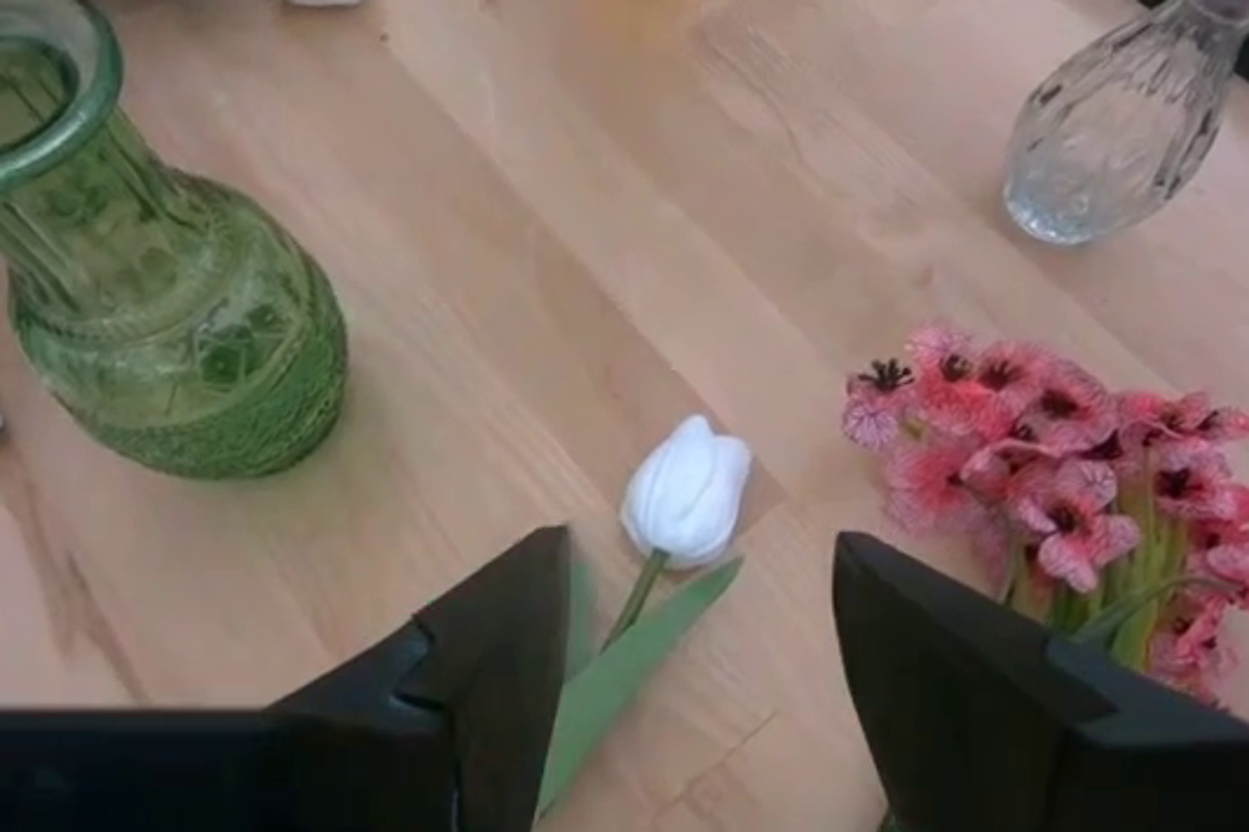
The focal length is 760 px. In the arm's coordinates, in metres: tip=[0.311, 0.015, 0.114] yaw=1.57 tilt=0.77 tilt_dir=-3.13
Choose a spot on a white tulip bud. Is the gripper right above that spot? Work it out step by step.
White tulip bud: pixel (683, 490)
Where the gripper would land: (678, 658)
Error right in the image ~ 0.002 m
Error up in the image ~ 0.044 m
Image right, in the arm's axes = (cos(yaw), sin(yaw)) = (cos(1.57), sin(1.57)) = (0.001, 1.000)
Image up, in the arm's axes = (-sin(yaw), cos(yaw)) = (-1.000, 0.001)
Move = error right * image right + error up * image up = 0.002 * (0.001, 1.000) + 0.044 * (-1.000, 0.001) = (-0.044, 0.002) m
New position = tip + move = (0.311, 0.015) + (-0.044, 0.002) = (0.267, 0.017) m
Length of the move = sqrt((-0.044)**2 + 0.002**2) = 0.044 m
Lined up (within 0.02 m)? 0.044 >= 0.02, so no
